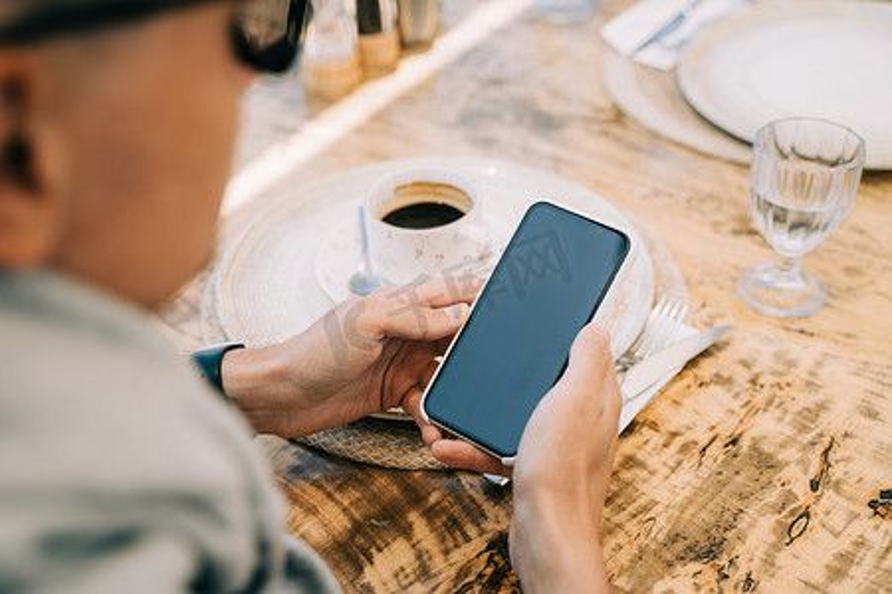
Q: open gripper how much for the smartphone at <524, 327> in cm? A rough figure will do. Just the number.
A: 6
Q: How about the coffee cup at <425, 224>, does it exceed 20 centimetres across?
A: nope
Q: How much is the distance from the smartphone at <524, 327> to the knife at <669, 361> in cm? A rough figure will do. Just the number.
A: 10
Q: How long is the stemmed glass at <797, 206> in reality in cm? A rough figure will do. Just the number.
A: 13
